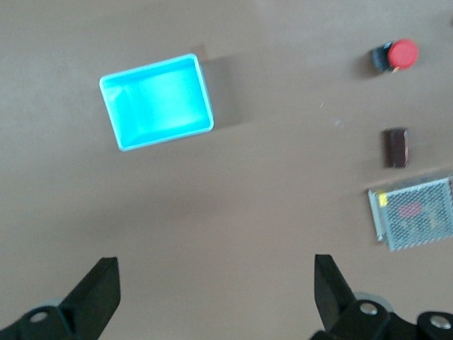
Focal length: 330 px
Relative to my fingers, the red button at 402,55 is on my right.
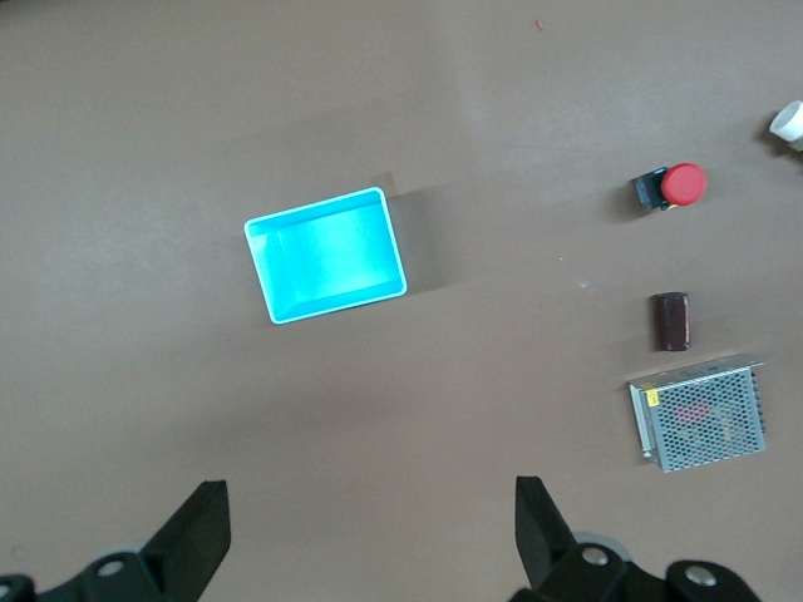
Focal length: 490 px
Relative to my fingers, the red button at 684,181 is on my right.
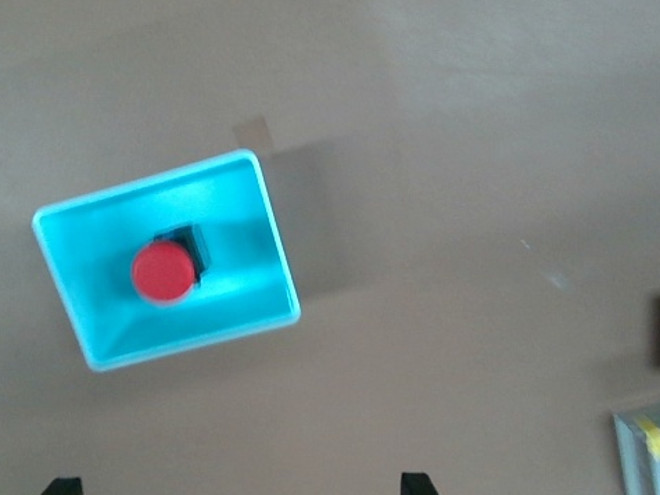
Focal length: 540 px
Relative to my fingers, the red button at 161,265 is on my left.
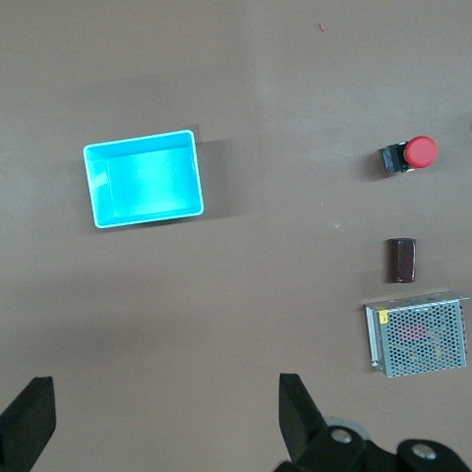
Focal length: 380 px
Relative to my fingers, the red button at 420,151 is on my right.
